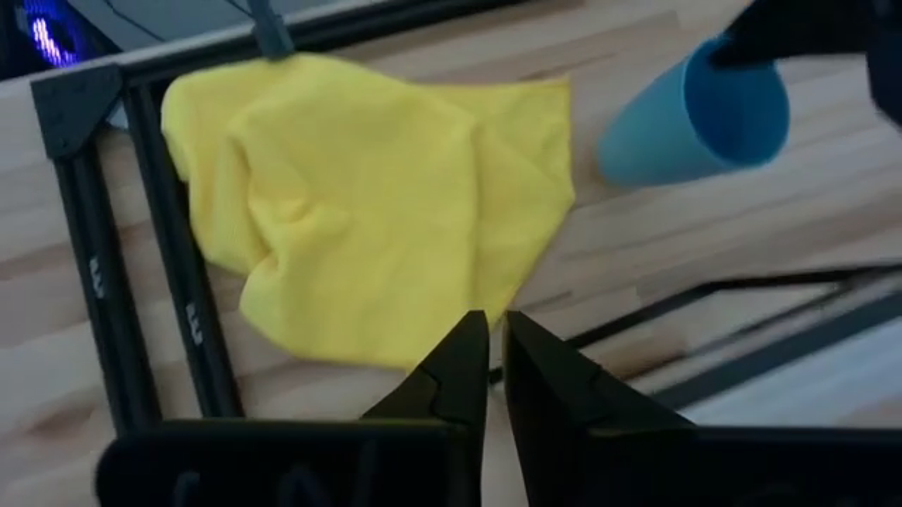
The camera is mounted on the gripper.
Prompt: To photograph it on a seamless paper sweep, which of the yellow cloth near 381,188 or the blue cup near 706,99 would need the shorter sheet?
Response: the blue cup

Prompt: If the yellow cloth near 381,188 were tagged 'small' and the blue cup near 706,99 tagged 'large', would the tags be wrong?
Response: yes

